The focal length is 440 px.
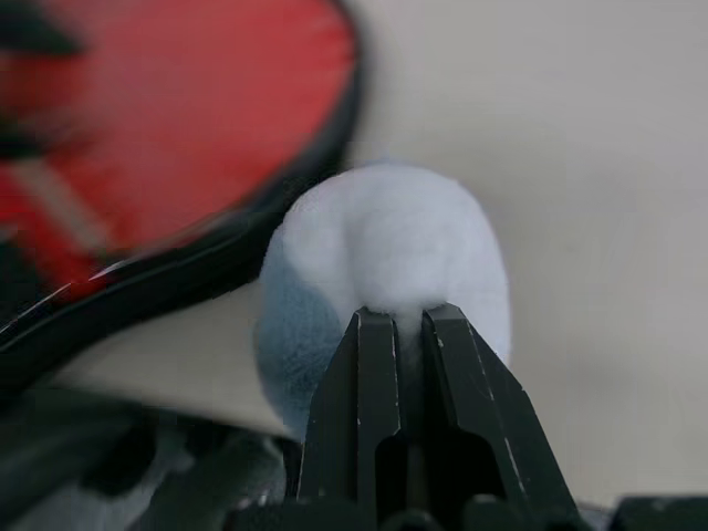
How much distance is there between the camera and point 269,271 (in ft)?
0.37

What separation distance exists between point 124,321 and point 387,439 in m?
0.14

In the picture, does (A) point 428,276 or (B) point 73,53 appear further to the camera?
(B) point 73,53

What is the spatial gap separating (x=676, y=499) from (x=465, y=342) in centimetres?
3.4

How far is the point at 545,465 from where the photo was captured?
5.8 centimetres

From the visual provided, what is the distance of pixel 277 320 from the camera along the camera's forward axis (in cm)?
10.7

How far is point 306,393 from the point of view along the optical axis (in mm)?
101

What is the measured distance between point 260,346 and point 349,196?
0.04m

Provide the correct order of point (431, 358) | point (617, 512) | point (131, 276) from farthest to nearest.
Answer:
point (131, 276)
point (431, 358)
point (617, 512)

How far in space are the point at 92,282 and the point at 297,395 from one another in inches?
4.02

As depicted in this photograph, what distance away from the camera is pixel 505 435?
0.199 ft

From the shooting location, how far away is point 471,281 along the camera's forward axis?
0.10 m

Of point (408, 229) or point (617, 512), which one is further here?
point (408, 229)

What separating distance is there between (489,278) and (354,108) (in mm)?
115

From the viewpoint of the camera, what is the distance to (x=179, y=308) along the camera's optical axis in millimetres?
168

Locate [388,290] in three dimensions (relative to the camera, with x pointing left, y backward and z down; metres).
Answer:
(-0.008, -0.090, 0.005)

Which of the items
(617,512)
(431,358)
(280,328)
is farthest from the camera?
(280,328)

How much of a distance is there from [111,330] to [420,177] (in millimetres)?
130

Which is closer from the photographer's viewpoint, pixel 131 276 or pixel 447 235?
pixel 447 235

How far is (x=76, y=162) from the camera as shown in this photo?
0.18m

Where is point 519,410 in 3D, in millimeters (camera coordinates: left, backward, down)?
(-25, -64, 22)

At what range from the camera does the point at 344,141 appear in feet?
0.61

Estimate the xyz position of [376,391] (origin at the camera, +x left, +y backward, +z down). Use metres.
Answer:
(-0.004, -0.066, 0.019)
